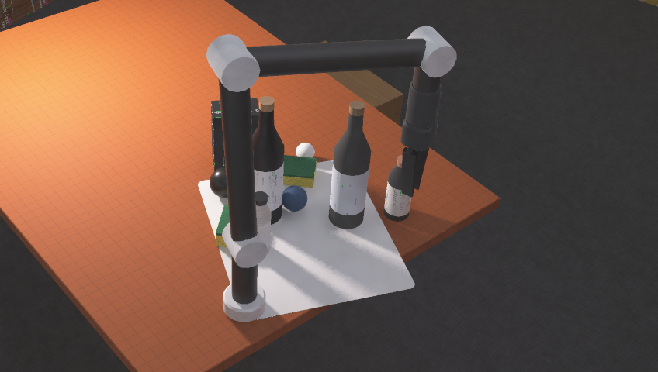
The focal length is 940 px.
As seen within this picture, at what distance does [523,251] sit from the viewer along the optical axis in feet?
11.025

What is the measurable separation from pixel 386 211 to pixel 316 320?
42.60 inches

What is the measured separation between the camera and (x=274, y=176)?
1.935 metres

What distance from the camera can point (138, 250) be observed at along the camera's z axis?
1939 mm

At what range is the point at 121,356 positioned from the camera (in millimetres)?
1745

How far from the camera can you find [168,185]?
6.884 feet

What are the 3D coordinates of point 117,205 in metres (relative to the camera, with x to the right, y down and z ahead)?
(-0.456, 0.043, 2.038)

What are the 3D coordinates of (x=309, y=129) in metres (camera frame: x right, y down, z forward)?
(-0.048, -0.136, 2.284)

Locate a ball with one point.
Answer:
(305, 150)

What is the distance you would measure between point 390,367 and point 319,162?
0.987m

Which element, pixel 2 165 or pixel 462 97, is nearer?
pixel 2 165

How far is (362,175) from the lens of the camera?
1938 mm

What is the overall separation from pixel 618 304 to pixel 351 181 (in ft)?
5.302

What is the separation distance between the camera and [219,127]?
80.85 inches

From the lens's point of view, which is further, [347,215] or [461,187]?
[461,187]

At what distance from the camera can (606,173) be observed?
3724mm

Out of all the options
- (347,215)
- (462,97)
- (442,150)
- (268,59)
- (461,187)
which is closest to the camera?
(268,59)

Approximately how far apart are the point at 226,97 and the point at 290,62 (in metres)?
0.114
